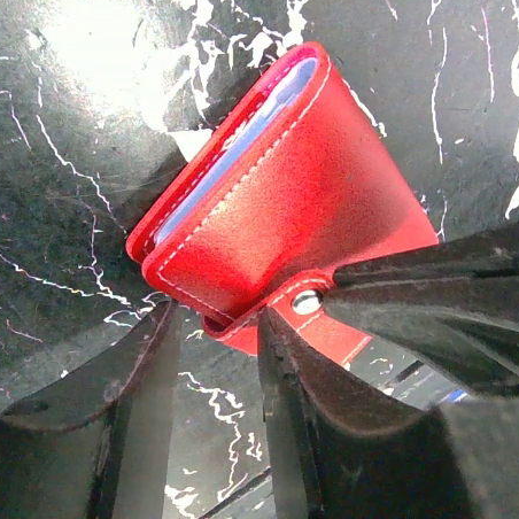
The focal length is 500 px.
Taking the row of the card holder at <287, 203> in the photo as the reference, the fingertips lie below it.
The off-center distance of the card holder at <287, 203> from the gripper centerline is 0.02 m right.
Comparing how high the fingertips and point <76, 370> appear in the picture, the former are higher.
